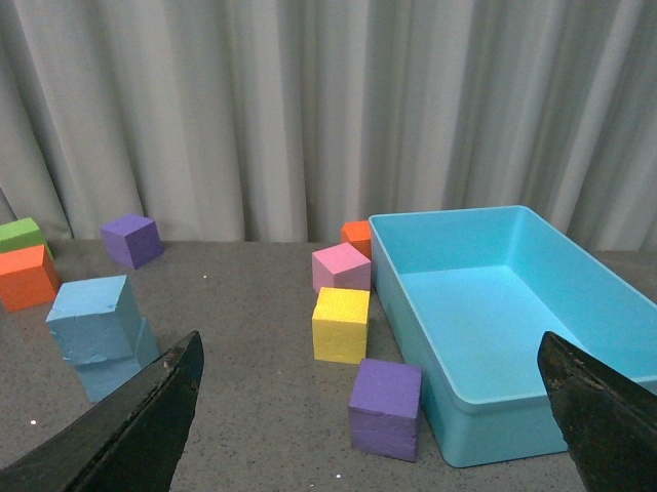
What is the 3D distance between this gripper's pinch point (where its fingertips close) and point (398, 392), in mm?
280

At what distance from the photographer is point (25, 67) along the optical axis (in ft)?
1.958

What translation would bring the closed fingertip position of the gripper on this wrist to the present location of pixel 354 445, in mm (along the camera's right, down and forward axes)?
(16, 156, 272)

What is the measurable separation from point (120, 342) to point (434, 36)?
563 mm

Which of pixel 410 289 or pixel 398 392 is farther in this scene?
pixel 410 289

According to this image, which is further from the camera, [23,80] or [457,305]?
[23,80]

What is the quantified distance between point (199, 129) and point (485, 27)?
1.447 ft

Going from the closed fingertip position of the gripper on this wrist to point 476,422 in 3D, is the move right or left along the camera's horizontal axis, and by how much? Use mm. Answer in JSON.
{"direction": "right", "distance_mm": 106}

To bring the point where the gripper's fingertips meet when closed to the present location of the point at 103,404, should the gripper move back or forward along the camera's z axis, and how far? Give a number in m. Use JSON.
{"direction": "back", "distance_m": 0.028}

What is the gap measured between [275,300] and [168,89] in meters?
0.343

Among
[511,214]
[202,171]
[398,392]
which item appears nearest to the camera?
[398,392]

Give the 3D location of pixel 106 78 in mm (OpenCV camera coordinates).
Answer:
(-328, -255, 597)

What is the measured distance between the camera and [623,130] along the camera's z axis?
0.636m

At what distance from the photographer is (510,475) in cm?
35.3

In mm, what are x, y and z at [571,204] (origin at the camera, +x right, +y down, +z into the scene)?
(405, -78, 678)

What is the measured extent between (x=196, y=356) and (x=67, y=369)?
1.545 feet

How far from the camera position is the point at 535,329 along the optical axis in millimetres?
513

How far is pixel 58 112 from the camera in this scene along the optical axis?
0.593 meters

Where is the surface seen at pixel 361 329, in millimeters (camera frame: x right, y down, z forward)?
(35, 84, 437)

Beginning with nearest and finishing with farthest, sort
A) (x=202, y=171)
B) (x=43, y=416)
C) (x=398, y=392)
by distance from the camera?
(x=398, y=392)
(x=43, y=416)
(x=202, y=171)

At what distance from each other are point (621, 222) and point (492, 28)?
38.2 cm

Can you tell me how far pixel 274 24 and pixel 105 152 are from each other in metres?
0.328

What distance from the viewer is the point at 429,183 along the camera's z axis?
0.681 m

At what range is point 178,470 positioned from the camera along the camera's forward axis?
36.0 cm

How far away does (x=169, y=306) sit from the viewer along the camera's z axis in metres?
0.563

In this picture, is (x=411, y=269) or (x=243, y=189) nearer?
(x=411, y=269)

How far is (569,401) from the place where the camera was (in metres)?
0.088
